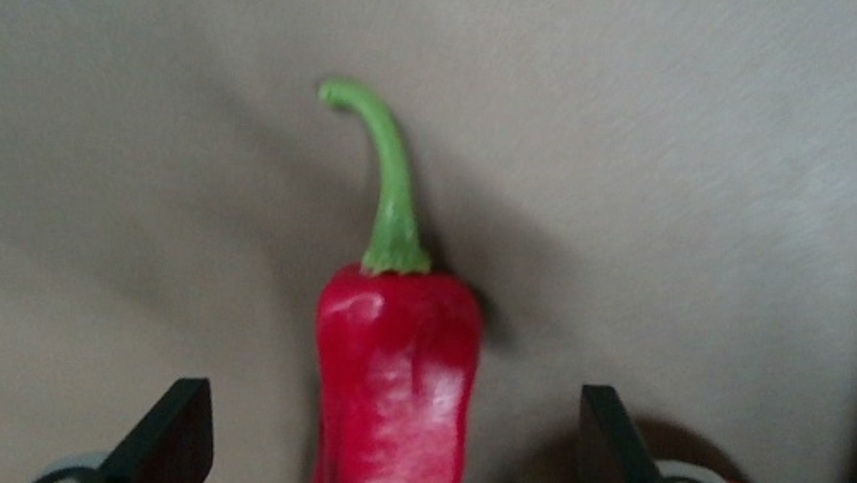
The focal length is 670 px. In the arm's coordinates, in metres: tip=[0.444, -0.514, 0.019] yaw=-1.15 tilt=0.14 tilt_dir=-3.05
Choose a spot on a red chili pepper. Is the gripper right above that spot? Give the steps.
Red chili pepper: pixel (394, 415)
Spot straight below the gripper: (396, 425)
Error right in the image ≈ 0.002 m
Error up in the image ≈ 0.012 m
Image right, in the arm's axes = (cos(yaw), sin(yaw)) = (cos(-1.15), sin(-1.15)) = (0.408, -0.913)
Image up, in the arm's axes = (-sin(yaw), cos(yaw)) = (0.913, 0.408)
Move = error right × image right + error up × image up = 0.002 × (0.408, -0.913) + 0.012 × (0.913, 0.408) = (0.012, 0.003) m
Target = tip + move = (0.444, -0.514) + (0.012, 0.003) = (0.456, -0.511) m
Distance to move = √(0.012² + 0.003²) = 0.012 m
Lined up (within 0.02 m)? 0.012 < 0.02, so yes
